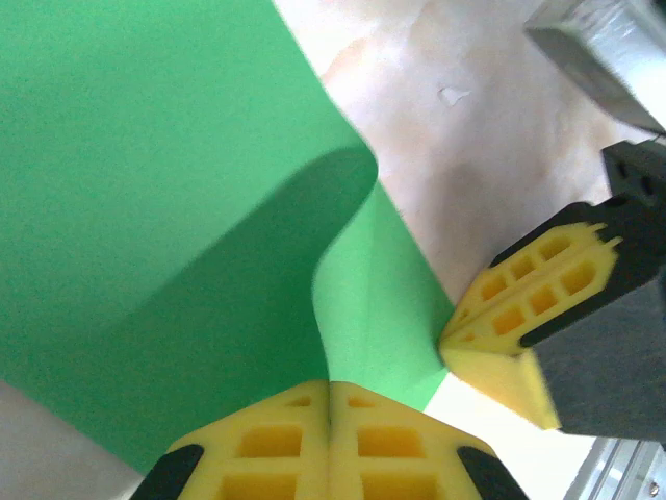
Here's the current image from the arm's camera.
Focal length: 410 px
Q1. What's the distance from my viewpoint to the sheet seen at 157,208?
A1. 9.0 cm

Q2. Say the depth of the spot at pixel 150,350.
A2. 9.1 cm

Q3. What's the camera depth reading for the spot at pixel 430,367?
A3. 14.6 cm

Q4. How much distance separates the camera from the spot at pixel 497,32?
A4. 15.6 cm

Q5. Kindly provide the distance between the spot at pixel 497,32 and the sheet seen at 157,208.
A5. 14.4 cm

